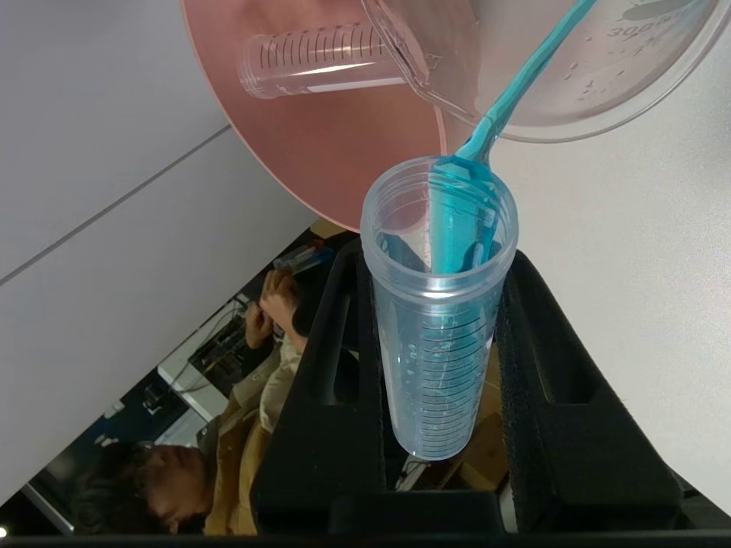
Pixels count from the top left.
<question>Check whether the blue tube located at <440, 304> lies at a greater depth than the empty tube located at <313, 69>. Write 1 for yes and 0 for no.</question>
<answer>0</answer>
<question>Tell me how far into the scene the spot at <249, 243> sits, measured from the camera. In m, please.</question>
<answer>About 0.669 meters.</answer>
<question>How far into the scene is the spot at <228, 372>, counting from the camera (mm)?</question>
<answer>About 3074 millimeters.</answer>
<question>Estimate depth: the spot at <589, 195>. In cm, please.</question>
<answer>About 24.4 centimeters.</answer>
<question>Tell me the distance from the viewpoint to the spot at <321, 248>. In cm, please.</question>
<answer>About 106.7 centimeters.</answer>
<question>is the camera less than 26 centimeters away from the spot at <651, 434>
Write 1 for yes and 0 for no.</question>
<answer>0</answer>
